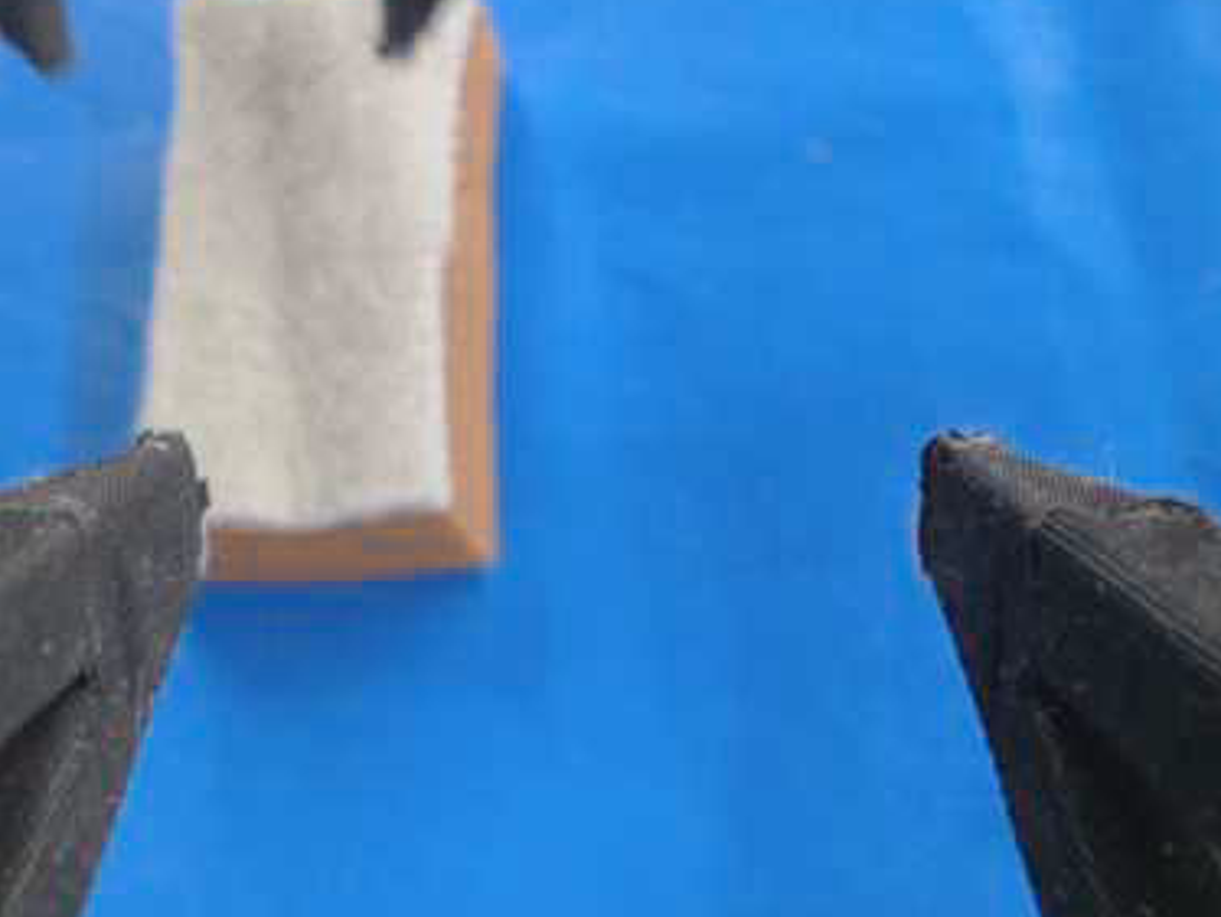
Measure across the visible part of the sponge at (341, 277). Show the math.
Physical size ≈ 5.9 cm
Opposite edges: (158, 277), (491, 277)
Apparent size = 491 - 158 = 333 px
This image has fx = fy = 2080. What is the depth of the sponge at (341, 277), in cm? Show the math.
Distance from the camera = focal length * physical size / apparent size = 2080 * 5.9 / 333 = 36.9 cm
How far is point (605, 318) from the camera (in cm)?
37.8
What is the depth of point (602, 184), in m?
0.39
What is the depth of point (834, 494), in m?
0.36
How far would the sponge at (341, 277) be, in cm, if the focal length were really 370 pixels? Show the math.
Distance from the camera = focal length * physical size / apparent size = 370 * 5.9 / 333 = 6.6 cm
